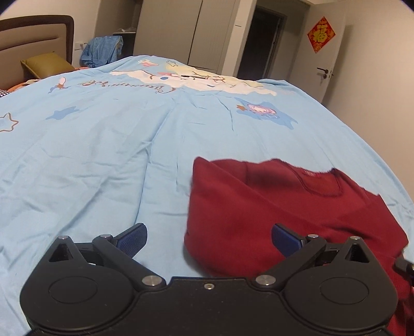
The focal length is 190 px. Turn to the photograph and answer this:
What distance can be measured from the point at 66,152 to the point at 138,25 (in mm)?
2794

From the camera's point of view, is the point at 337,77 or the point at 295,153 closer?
the point at 295,153

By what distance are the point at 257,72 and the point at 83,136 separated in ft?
13.81

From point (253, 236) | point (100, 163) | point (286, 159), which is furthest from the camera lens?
point (286, 159)

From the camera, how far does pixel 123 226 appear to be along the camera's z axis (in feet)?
0.61

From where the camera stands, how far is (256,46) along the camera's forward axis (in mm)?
3322

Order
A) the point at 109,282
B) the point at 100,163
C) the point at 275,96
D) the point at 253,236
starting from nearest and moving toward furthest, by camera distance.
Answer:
the point at 109,282
the point at 253,236
the point at 100,163
the point at 275,96

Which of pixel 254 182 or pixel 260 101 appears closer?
pixel 254 182

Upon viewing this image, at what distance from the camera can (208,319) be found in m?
0.04

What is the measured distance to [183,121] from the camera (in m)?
0.45

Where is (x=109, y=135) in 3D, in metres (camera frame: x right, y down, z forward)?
(-0.191, -0.079, 0.327)

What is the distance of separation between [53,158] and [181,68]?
122.3 cm

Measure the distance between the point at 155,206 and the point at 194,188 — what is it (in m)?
0.05

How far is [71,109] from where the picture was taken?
0.40 meters

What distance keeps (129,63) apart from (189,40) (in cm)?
158.6

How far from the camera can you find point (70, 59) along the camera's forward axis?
1248mm

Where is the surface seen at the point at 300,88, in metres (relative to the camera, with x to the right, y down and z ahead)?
(1.215, -1.195, 2.173)

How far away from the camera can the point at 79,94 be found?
50.5cm

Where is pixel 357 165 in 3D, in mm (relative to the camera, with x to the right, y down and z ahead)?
(470, -39, 482)

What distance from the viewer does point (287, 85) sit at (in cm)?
125.9

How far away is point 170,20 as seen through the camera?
192.7 centimetres

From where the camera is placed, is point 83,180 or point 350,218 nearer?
point 83,180

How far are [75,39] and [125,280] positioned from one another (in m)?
2.61
